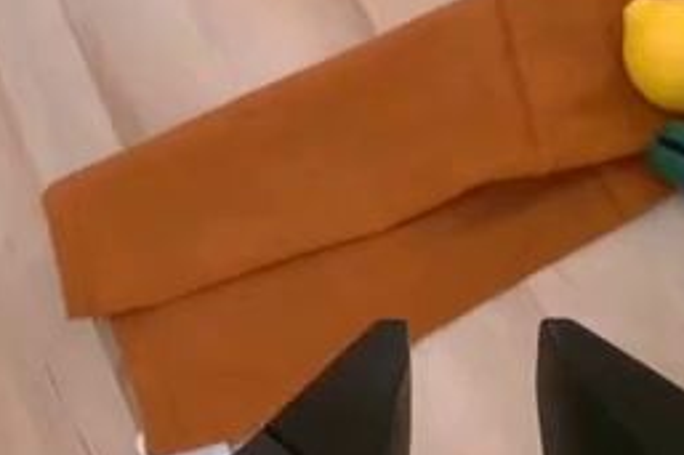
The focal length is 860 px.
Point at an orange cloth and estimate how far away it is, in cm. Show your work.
Location: (405, 174)
Edges: (438, 11), (560, 256)
Size in pixels = √((560 − 438)² + (256 − 11)²) = 274 px
Actual size ≈ 12.7 cm
Depth = focal length × actual size ÷ size in pixels = 860 × 12.7 ÷ 274 = 39.9 cm
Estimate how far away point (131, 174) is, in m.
0.406
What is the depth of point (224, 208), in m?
0.399
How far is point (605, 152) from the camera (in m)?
0.362
